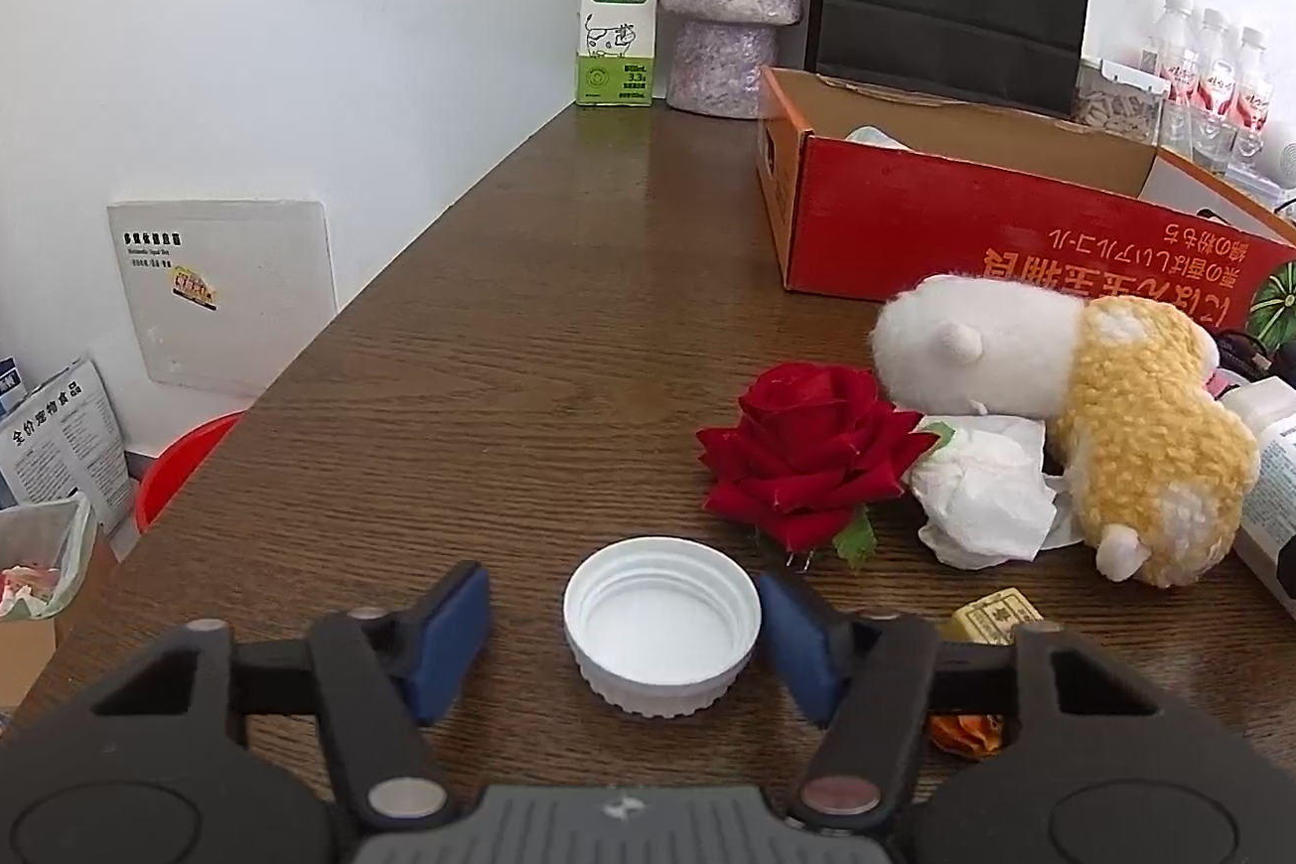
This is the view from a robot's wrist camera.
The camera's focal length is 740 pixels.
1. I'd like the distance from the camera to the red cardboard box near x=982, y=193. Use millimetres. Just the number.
284
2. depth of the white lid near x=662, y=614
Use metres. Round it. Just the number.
0.15
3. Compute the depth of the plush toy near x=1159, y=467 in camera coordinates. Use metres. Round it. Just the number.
0.15
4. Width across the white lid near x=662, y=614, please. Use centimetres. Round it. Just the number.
4
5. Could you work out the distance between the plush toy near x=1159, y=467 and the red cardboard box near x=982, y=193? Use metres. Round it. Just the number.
0.17
